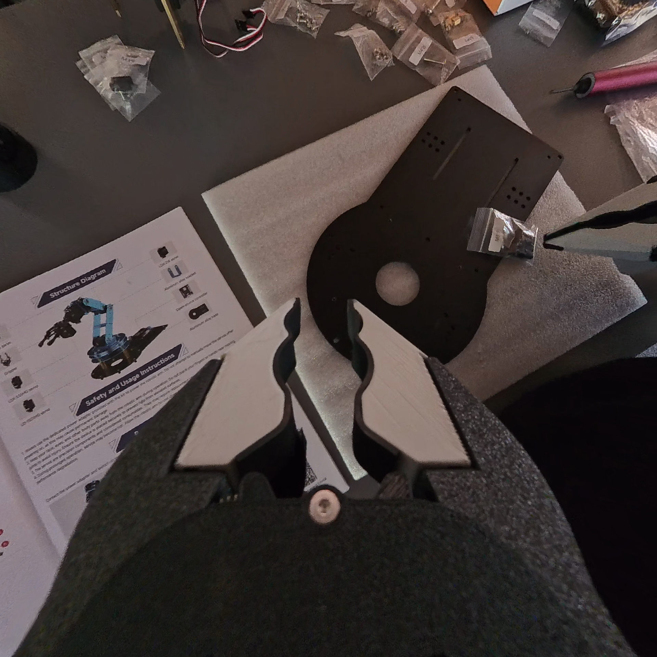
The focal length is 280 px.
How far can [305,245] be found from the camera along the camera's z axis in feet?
0.81

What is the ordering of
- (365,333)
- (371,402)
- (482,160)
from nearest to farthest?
(371,402), (365,333), (482,160)

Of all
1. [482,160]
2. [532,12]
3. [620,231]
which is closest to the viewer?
[620,231]

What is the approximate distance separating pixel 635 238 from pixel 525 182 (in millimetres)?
107

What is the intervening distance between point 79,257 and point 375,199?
26.5cm

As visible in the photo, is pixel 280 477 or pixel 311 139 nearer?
pixel 280 477

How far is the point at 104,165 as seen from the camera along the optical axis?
0.25 metres

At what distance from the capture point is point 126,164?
0.827 ft

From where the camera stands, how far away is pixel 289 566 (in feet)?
0.14

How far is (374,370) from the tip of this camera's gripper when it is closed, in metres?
0.07

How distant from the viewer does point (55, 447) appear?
0.21 meters

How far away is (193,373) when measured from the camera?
230mm

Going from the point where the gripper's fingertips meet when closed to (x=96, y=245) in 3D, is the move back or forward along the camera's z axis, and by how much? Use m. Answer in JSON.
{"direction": "forward", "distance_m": 0.088}

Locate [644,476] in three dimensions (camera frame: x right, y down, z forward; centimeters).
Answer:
(17.6, 8.3, 15.4)

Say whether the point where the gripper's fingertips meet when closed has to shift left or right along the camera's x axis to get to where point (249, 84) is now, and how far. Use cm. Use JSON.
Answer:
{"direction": "left", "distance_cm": 7.7}

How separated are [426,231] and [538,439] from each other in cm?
19.3

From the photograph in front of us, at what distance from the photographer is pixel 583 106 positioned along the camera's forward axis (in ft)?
0.93

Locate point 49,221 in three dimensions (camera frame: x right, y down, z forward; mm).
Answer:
(-244, -93, 242)

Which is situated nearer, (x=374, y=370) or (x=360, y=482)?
(x=374, y=370)

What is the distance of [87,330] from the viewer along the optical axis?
0.23 metres

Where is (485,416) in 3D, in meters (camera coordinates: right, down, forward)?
(0.042, 0.024, 0.074)

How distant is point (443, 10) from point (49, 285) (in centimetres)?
46.9

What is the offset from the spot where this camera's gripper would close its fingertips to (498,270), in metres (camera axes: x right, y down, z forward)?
(0.155, -0.039, 0.099)

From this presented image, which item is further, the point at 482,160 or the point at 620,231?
the point at 482,160

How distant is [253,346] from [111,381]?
0.20 meters

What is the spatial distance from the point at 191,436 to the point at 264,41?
37.8cm

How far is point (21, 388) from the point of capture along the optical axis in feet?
0.72
